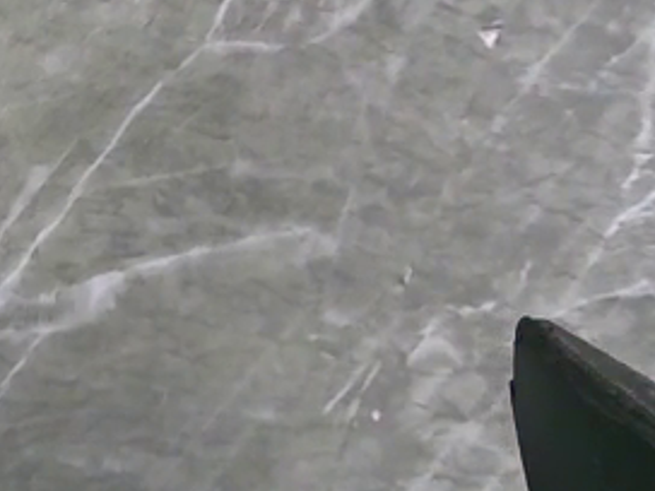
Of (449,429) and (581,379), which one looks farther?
(449,429)

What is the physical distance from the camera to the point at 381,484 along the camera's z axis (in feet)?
1.233

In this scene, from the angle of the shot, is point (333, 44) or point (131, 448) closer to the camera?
point (131, 448)

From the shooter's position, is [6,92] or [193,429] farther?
[193,429]

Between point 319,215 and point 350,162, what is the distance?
0.94 inches

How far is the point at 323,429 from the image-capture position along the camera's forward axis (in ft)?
1.190

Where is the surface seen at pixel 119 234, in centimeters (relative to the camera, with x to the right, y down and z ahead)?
(-7.2, -0.4, 32.1)

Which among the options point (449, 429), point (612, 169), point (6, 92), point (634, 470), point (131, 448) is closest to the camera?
point (634, 470)

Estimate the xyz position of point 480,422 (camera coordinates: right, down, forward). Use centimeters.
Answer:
(6.3, 7.3, 39.6)

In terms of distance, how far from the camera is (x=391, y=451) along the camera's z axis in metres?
0.377

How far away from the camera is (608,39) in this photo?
41.3 centimetres

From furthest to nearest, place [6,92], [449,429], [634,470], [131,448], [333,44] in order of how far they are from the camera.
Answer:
[449,429] → [333,44] → [131,448] → [6,92] → [634,470]

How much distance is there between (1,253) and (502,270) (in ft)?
0.660

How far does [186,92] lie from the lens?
32.9 centimetres

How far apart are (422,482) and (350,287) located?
87mm

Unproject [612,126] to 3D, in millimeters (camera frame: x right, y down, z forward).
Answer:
(124, -52, 417)

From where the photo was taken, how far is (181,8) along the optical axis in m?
0.326

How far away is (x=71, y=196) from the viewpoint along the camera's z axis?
313 mm

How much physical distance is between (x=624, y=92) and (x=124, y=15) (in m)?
0.225

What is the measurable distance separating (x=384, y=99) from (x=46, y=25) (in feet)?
0.426

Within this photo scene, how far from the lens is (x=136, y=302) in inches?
12.83

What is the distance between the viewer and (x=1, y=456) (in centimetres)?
30.8

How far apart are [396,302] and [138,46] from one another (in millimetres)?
139
